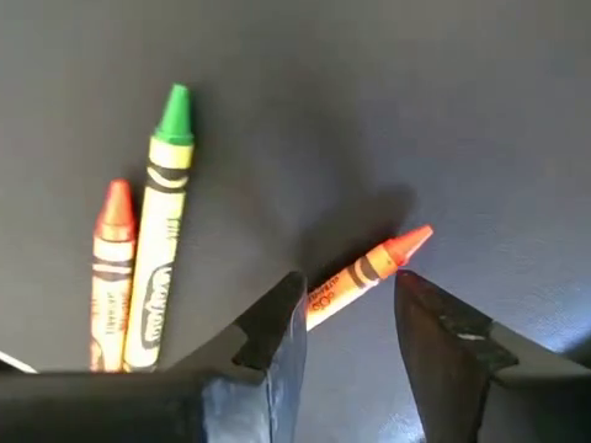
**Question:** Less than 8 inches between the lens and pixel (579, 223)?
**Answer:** Yes

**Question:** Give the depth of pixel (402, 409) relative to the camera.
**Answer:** 143 millimeters

